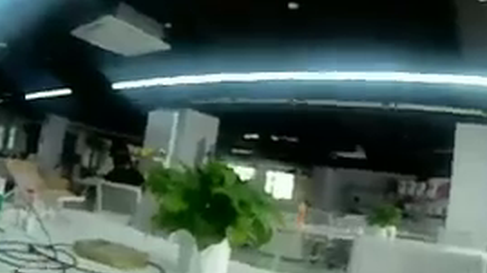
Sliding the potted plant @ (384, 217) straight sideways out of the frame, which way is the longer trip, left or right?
left
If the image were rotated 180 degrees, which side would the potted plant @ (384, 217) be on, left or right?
left
